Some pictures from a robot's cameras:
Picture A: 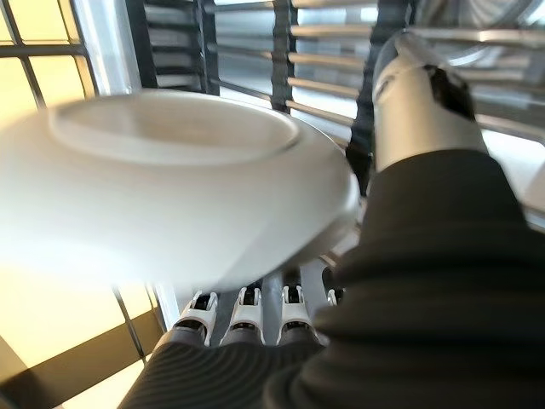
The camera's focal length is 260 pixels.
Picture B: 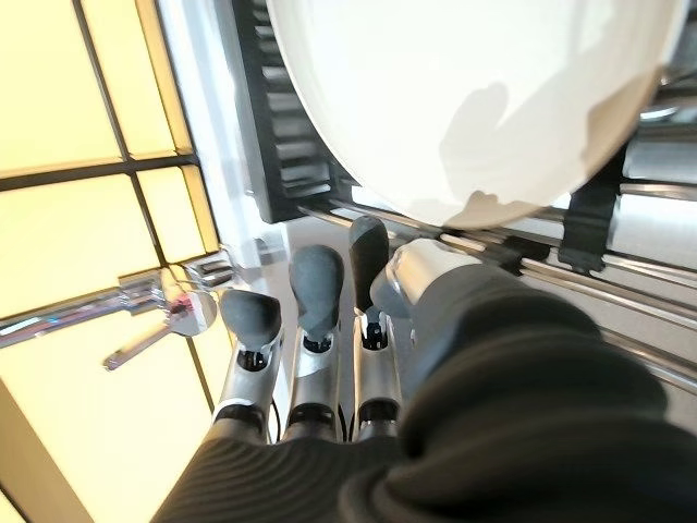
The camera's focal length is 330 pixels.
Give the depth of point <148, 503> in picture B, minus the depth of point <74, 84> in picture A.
5.0 in
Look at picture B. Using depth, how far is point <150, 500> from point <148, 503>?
0.2 in
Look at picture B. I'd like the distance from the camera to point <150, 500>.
17.2 in
